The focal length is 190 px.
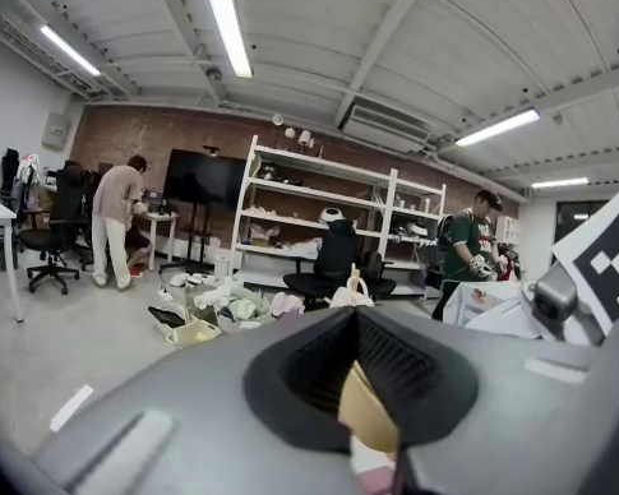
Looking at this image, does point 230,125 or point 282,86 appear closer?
point 282,86

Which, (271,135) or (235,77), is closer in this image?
(235,77)

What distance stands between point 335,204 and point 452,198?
8.187ft

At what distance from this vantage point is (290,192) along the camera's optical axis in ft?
8.698

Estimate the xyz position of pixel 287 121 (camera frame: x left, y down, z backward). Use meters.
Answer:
(0.406, -1.927, -2.635)

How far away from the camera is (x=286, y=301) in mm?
1808

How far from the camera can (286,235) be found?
2.934 m

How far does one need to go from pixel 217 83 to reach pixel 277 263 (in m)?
2.864

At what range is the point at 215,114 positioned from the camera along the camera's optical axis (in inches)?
102.13

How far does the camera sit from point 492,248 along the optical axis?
4.234ft

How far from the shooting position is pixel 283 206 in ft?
9.556

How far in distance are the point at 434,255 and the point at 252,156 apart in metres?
2.965

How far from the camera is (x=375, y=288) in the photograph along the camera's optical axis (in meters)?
1.948

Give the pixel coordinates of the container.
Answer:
[369,408]

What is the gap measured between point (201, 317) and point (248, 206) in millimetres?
1757

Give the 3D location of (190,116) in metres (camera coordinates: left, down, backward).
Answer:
(2.062, -2.028, -2.578)

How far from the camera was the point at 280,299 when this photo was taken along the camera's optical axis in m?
1.828

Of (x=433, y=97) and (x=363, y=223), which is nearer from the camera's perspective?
(x=433, y=97)
